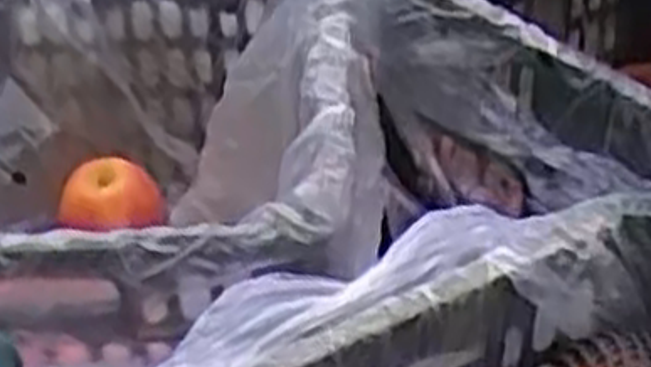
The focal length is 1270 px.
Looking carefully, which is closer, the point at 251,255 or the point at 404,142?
the point at 251,255

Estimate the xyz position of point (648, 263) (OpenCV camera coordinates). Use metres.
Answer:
(0.180, 0.045, 0.703)

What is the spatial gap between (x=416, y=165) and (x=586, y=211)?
31.9 cm

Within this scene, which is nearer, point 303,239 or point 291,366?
point 291,366

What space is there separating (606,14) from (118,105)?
48.2 centimetres

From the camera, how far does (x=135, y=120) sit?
120.4cm

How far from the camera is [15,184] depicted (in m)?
1.12

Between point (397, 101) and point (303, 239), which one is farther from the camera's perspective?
point (397, 101)

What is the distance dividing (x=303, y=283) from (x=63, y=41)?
57.5cm

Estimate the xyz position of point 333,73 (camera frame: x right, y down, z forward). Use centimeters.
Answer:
(0.6, -7.5, 85.8)

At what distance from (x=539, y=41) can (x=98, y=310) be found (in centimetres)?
36.8

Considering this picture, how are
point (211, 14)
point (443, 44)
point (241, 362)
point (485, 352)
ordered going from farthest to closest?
point (211, 14)
point (443, 44)
point (485, 352)
point (241, 362)

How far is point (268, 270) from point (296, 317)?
0.158 feet

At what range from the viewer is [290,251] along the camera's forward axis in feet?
2.28

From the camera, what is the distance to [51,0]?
1144 mm

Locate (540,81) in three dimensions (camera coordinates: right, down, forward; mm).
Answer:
(156, -73, 911)

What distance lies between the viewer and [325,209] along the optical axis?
2.330 ft

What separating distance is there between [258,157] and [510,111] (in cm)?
23.5

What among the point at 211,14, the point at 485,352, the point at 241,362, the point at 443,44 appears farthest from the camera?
the point at 211,14

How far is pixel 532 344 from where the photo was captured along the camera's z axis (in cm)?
71.1

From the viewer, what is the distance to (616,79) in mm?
836

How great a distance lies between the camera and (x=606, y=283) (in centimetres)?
71.1

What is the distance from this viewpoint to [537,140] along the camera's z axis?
89.7 cm
